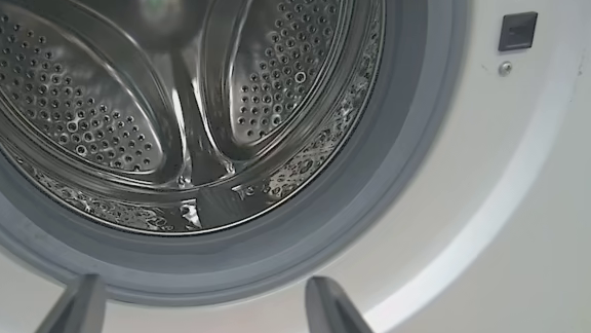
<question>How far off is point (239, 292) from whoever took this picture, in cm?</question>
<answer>35.0 cm.</answer>
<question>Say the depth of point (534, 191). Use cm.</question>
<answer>35.9 cm.</answer>
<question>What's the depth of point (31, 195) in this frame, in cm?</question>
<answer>30.8 cm.</answer>
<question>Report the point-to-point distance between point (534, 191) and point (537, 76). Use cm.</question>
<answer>7.5 cm.</answer>
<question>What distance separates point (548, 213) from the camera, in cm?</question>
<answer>37.2 cm.</answer>
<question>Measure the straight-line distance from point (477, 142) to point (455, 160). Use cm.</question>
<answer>1.8 cm.</answer>
